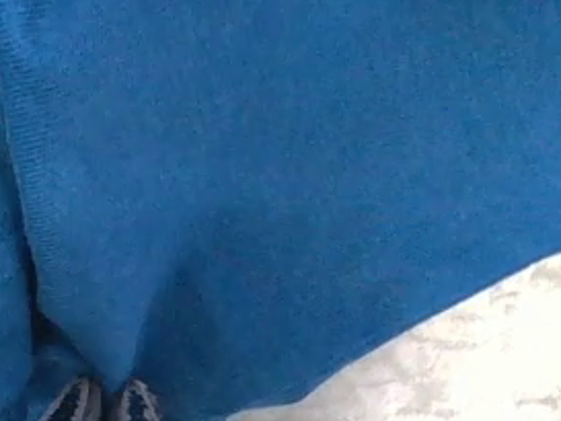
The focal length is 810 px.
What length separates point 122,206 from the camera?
12.9 cm

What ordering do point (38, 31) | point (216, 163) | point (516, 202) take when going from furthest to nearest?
1. point (516, 202)
2. point (216, 163)
3. point (38, 31)

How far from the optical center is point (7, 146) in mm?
122

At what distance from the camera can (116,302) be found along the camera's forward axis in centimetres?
13.3

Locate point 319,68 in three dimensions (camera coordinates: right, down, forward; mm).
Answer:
(6, -23, 137)

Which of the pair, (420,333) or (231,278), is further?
(420,333)

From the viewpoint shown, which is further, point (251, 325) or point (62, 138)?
point (251, 325)

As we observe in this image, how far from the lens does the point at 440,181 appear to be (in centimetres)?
15.1

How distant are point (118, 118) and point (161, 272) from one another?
29mm

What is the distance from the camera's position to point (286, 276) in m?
0.149

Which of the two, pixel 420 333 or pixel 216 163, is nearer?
pixel 216 163

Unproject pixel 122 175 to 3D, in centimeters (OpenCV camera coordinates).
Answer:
(-2.5, -0.6, 12.8)

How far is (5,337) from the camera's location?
12.8 centimetres

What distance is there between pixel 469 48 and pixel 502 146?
19 mm

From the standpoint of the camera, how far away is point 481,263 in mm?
161

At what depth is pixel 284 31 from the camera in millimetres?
132

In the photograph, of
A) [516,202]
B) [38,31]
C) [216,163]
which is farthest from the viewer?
[516,202]

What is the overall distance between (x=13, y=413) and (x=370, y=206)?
0.241 feet

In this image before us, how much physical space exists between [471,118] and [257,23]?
0.140 ft

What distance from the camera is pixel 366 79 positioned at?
14.1cm

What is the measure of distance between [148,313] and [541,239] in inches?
2.99

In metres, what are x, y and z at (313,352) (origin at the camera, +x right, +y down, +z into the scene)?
(0.006, 0.027, 0.156)
